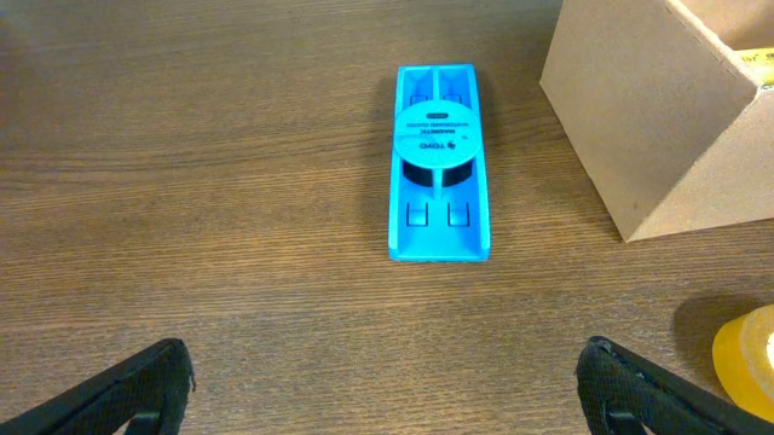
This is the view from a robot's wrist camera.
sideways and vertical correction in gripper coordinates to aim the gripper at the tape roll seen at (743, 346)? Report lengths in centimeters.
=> Right: 14.8 centimeters; down: 4.7 centimeters.
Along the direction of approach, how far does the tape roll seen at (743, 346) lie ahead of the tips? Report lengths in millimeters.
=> 52 millimeters.
